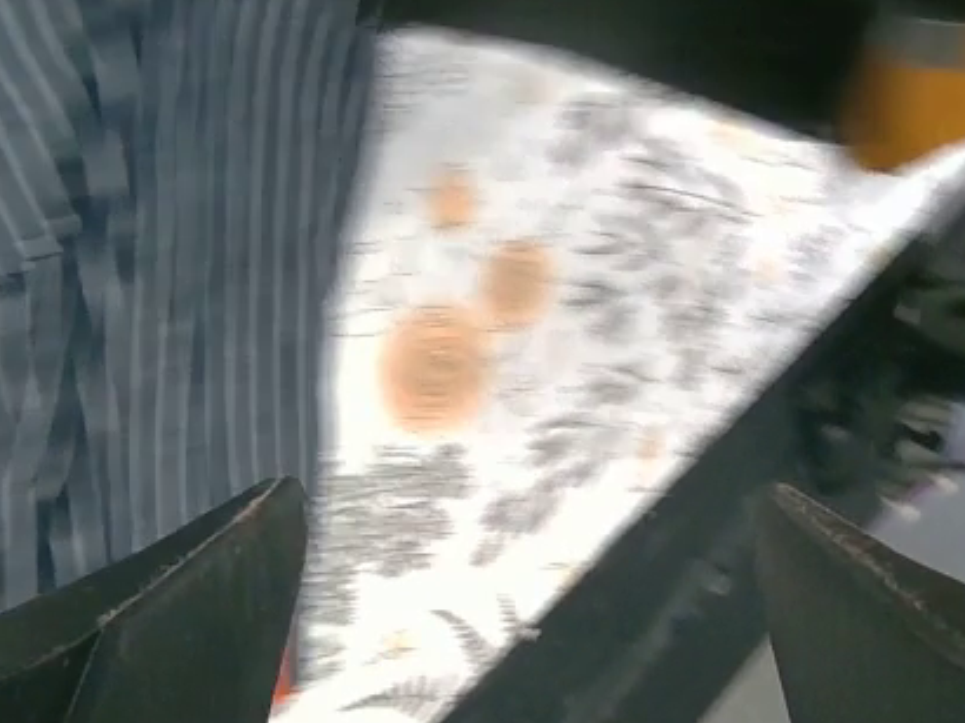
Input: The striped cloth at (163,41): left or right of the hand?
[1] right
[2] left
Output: [2] left
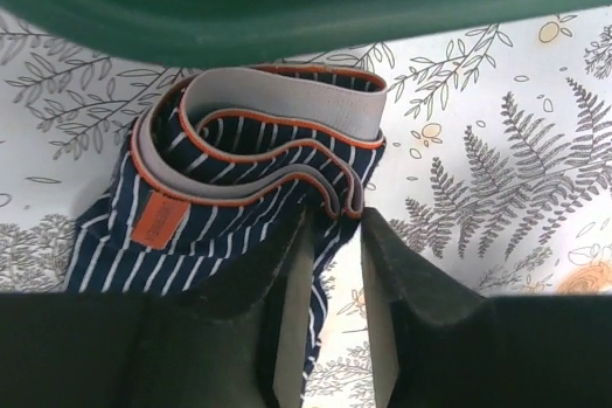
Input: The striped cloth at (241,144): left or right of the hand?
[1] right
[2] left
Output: [2] left
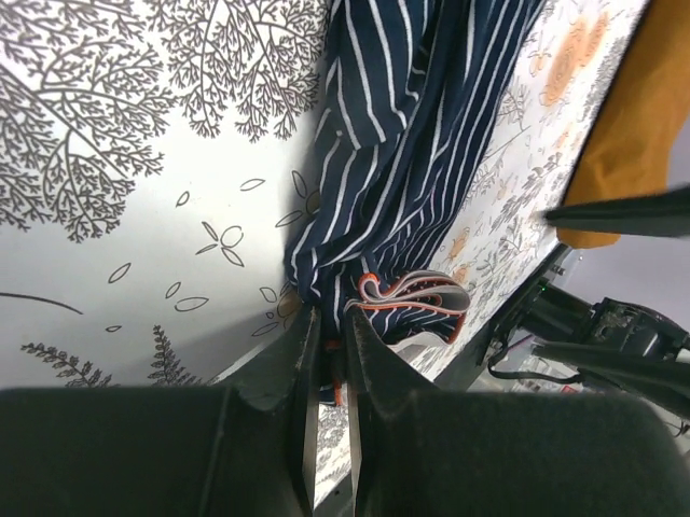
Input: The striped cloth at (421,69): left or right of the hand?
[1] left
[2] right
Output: [2] right
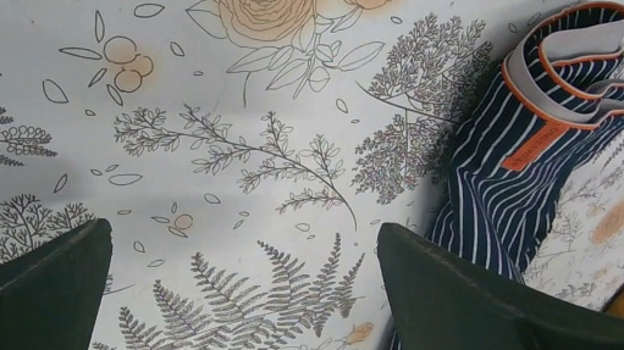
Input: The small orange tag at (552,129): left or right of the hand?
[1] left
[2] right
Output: [2] right
